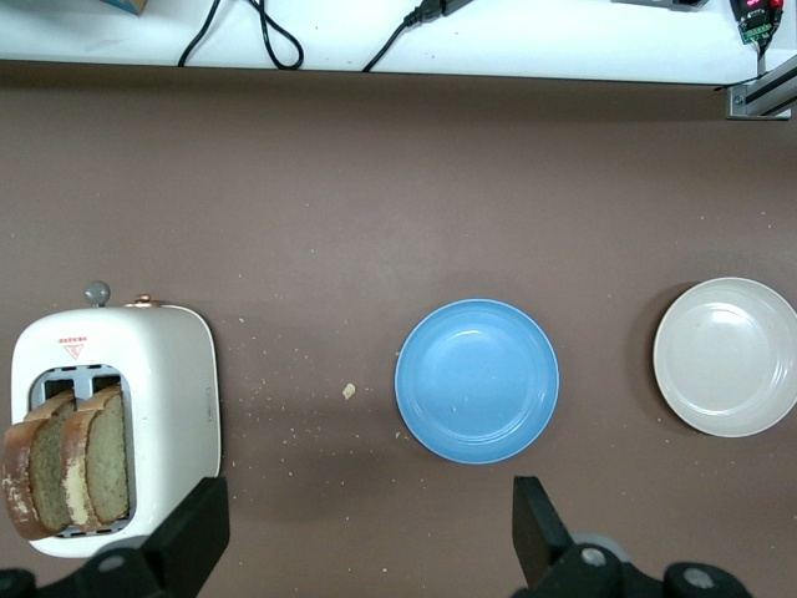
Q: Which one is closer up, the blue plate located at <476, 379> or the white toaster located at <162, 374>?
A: The white toaster.
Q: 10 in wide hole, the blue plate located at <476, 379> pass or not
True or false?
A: True.
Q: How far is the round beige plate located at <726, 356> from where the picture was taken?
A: 24.0 in.
